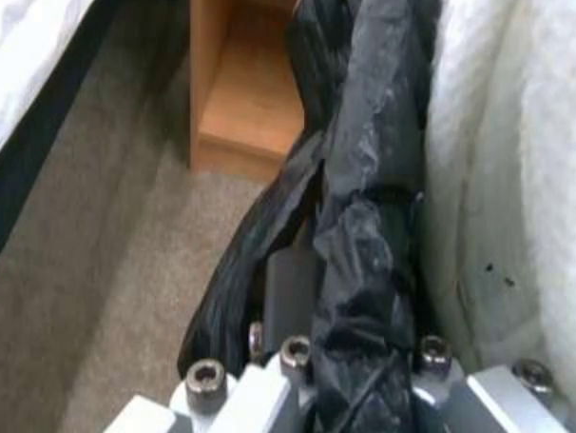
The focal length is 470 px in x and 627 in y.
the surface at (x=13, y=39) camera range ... 25 centimetres.
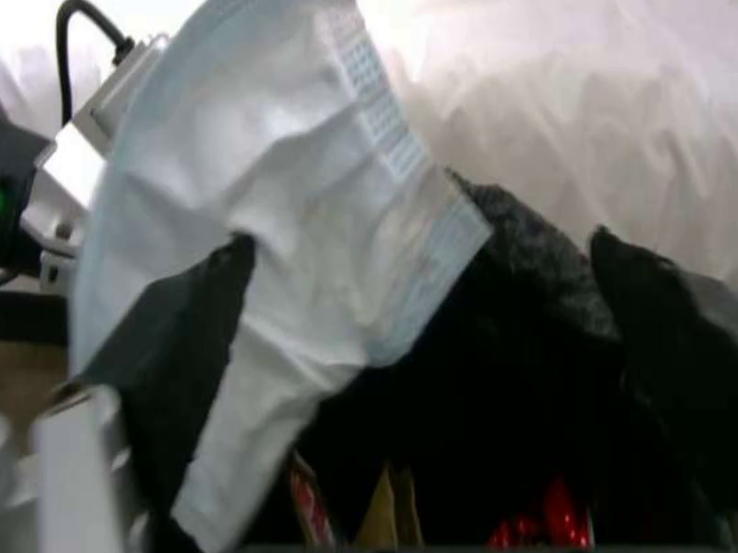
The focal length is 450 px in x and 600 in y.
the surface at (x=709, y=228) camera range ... 43 centimetres.
